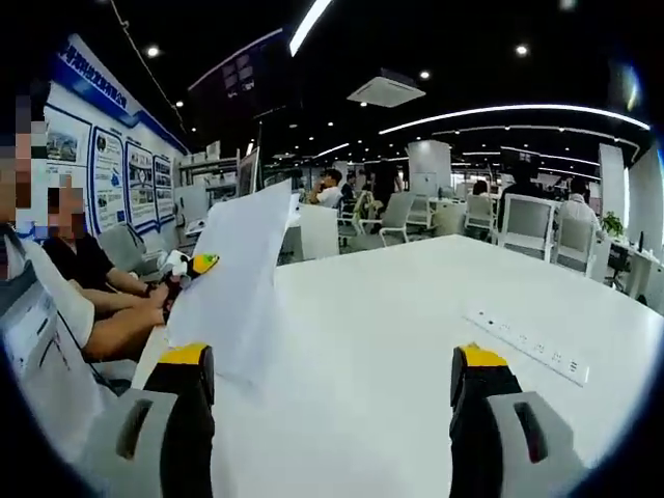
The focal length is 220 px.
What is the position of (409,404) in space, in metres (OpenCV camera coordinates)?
(0.086, 0.171, 0.191)

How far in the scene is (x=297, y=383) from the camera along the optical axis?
234 mm

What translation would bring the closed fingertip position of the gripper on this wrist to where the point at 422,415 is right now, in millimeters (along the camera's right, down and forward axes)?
(86, 121, 44)

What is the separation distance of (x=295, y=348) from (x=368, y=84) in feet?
10.868

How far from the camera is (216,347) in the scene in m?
0.247

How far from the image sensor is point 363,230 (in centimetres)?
259.9

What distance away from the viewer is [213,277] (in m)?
0.311

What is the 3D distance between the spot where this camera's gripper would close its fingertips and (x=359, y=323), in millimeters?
246

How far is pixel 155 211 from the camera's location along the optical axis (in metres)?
2.525

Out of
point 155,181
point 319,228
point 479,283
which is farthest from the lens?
point 155,181

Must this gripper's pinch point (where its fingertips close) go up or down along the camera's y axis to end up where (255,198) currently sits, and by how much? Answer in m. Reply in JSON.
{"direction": "up", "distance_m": 0.147}

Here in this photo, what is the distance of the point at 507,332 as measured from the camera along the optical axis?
0.266m

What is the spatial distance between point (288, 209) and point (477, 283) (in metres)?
0.470

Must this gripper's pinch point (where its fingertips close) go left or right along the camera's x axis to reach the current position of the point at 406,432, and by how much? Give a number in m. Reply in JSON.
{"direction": "right", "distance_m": 0.063}

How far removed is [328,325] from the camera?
0.360m

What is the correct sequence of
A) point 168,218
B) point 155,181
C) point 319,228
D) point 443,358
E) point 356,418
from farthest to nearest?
point 168,218
point 155,181
point 319,228
point 443,358
point 356,418

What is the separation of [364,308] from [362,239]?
1956 mm

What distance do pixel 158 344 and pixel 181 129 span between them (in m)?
5.435

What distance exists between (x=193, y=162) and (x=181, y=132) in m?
0.936

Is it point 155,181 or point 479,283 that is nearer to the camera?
point 479,283

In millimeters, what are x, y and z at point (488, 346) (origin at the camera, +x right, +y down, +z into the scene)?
(241, 146, 252)

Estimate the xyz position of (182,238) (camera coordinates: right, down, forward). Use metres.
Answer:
(-3.074, -0.285, 3.701)

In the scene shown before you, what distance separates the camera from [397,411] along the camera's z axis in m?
0.184

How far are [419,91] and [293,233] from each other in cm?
278.5

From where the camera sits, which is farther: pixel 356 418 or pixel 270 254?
pixel 270 254

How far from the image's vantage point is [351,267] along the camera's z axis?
0.620 metres

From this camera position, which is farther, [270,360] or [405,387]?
[270,360]
